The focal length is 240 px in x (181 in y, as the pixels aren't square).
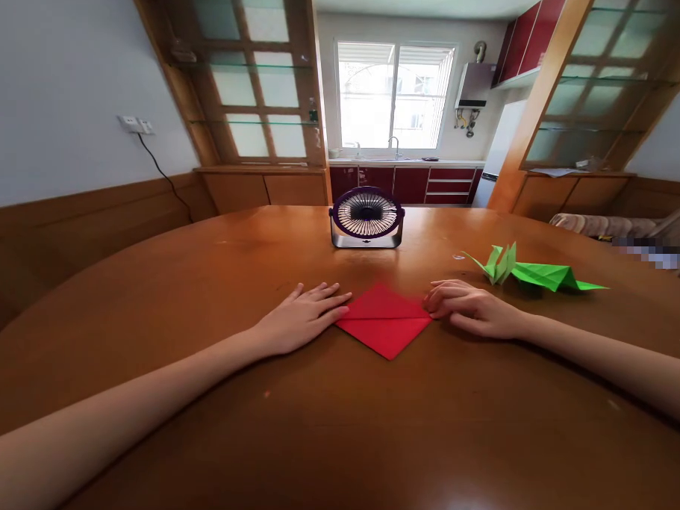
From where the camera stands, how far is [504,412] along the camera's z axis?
20.4 cm

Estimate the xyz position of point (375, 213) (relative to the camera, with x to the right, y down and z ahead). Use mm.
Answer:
(80, -122, 518)

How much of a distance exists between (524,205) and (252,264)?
192.5cm

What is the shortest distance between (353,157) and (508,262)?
318.5 cm

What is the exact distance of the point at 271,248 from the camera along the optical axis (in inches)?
22.42

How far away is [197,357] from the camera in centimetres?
24.3

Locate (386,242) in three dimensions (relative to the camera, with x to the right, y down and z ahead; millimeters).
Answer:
(115, -41, 568)

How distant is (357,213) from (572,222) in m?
1.581

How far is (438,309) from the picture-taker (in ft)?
1.031

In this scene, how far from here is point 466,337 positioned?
0.280 meters

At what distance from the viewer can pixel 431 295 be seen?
0.324m

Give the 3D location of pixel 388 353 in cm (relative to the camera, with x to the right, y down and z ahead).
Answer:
(5.7, 15.2, 27.6)

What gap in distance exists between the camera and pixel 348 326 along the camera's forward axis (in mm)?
313

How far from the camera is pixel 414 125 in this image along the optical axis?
330.1 cm

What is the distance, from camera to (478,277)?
1.339 ft

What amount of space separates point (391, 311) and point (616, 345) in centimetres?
24.0
